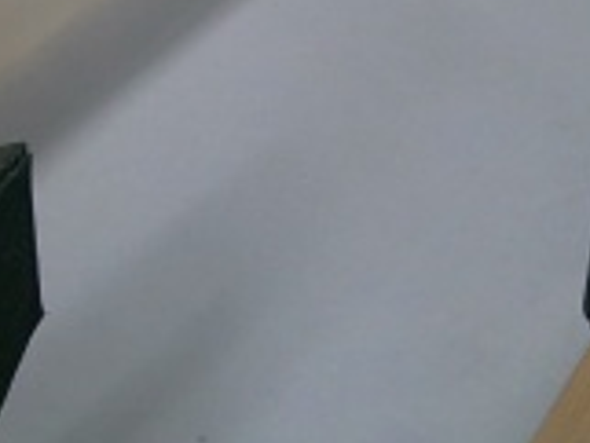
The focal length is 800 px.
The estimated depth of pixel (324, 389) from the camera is 169 millimeters.
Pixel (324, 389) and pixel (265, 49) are 89 millimeters apart.
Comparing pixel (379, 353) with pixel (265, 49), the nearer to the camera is pixel (379, 353).
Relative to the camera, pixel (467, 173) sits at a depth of 205 millimeters.
